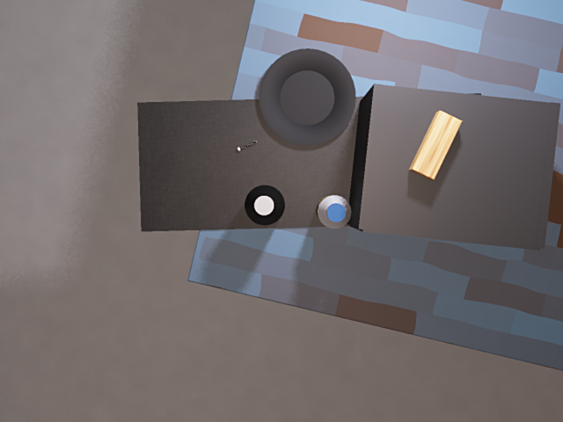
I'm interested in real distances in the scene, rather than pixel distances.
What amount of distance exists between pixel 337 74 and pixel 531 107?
365mm

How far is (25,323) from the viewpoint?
247.4cm

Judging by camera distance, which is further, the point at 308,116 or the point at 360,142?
the point at 308,116

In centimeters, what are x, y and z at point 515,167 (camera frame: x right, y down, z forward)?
(34.6, -6.5, 129.3)

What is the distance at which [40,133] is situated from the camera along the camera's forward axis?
2.46 metres

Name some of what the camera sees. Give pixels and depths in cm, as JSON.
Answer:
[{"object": "block", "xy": [435, 145], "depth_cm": 126.2}, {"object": "bottle", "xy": [265, 205], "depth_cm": 136.1}]

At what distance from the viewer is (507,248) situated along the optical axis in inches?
60.52

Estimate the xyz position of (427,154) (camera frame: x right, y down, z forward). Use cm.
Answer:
(21.2, -8.2, 126.3)

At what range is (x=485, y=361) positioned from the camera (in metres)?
2.48

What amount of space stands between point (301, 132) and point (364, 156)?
227 millimetres

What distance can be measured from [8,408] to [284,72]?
4.834ft

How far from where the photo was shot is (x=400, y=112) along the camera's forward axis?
129.2 cm

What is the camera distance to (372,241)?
1.54 m

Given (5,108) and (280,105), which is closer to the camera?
(280,105)

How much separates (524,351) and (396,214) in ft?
1.42

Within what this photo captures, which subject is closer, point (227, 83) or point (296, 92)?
point (296, 92)

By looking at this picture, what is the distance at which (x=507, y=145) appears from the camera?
1.29m

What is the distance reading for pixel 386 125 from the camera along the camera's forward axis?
129.2 cm
